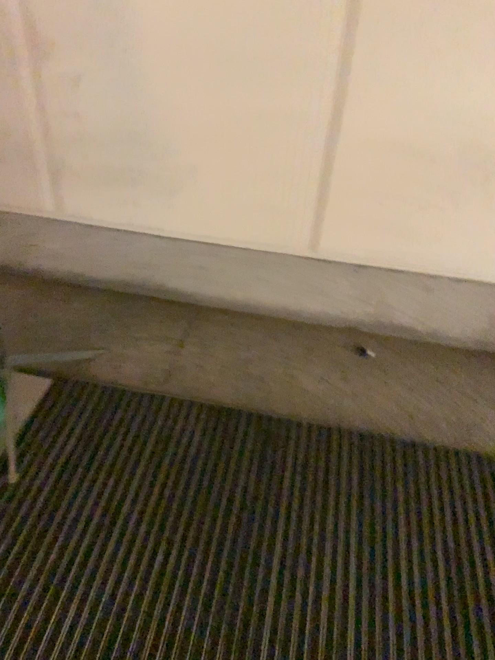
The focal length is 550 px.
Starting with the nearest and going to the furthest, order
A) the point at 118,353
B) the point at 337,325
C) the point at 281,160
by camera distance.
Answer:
1. the point at 281,160
2. the point at 118,353
3. the point at 337,325

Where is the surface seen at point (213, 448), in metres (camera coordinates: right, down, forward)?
(-0.10, 0.37, 1.64)

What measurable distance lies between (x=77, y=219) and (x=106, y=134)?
355 mm

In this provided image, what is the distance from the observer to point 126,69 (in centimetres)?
160

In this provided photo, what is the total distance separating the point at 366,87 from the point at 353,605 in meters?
1.35

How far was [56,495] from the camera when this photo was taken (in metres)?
1.48

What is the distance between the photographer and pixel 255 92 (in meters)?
1.59

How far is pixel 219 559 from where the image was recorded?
1378mm

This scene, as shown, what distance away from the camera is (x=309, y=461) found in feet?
5.32

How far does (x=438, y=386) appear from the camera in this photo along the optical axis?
187cm

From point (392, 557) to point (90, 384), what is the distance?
104cm

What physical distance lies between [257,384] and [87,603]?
821 millimetres

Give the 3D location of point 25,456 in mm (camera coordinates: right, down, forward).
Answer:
(-626, 379, 1568)

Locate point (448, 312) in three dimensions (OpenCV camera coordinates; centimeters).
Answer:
(72, -4, 198)

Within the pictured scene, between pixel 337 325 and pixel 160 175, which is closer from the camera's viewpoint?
pixel 160 175

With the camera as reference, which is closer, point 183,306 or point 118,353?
point 118,353

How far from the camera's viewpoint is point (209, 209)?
186 cm

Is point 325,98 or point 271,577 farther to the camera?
point 325,98

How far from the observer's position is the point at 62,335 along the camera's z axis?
1961 millimetres

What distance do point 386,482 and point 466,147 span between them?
0.99m

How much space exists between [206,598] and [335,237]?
1.16m

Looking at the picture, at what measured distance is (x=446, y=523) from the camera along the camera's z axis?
149 centimetres

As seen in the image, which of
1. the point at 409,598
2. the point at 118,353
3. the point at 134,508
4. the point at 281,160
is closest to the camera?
the point at 409,598
